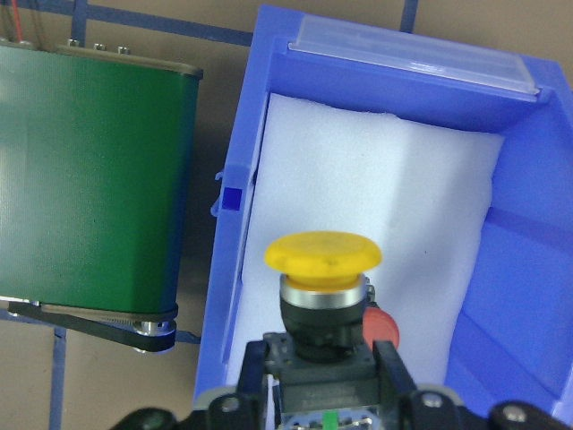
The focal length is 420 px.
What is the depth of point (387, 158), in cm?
29.6
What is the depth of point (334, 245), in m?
0.160
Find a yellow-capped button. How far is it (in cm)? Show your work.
Location: (319, 260)
Edges: (265, 261), (380, 261)
Apparent size = 380 - 265 = 115 px
Actual size ≈ 4.4 cm
Distance from the camera = focal length × actual size / apparent size = 420 × 4.4 / 115 = 16.1 cm
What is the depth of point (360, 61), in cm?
24.9
